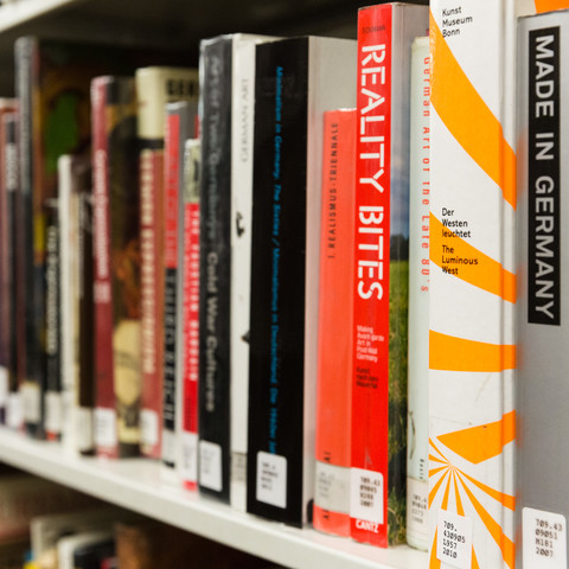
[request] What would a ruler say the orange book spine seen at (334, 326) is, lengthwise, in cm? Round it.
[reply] 23 centimetres.
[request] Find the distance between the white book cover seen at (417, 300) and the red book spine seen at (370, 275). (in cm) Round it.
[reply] 3 centimetres.
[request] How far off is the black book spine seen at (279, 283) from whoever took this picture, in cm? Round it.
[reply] 80 centimetres.
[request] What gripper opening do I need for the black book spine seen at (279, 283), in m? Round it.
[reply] 0.03 metres.
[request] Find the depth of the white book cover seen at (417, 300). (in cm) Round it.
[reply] 73 centimetres.
